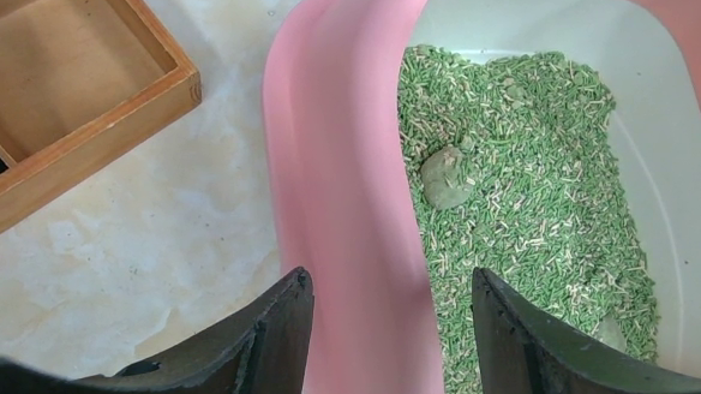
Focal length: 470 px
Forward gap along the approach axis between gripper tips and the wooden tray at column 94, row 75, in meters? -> Something like 0.136 m.
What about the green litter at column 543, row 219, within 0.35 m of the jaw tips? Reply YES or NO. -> YES
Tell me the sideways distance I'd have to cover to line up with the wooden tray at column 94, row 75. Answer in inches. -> 6.3 in left or so.
